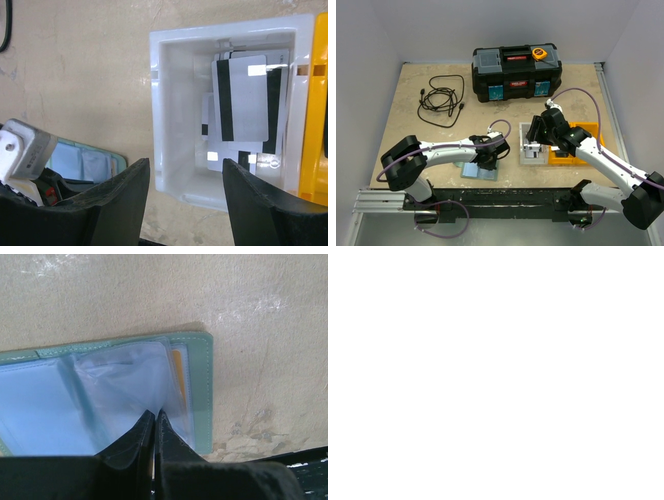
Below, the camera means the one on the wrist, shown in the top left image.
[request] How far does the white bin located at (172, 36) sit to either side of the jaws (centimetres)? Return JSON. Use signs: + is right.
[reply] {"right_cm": -1.1}
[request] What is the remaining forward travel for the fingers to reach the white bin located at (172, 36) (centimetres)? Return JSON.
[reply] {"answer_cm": 8.7}
